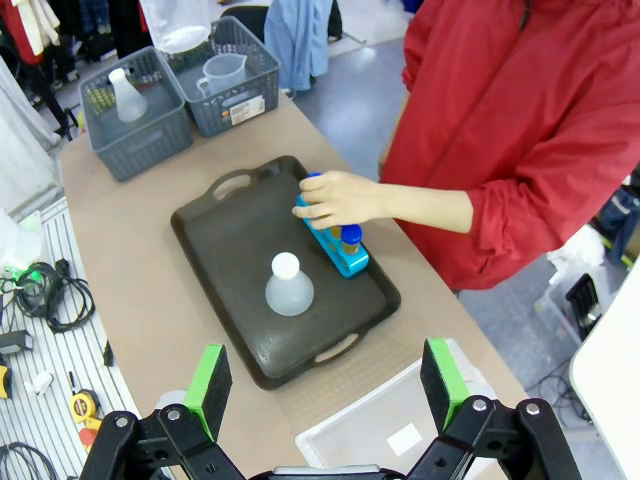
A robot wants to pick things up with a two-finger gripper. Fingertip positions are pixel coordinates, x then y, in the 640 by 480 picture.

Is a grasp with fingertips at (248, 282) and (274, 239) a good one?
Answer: No

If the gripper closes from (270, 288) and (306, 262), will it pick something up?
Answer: Yes

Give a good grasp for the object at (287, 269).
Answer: [[267, 276], [305, 269]]

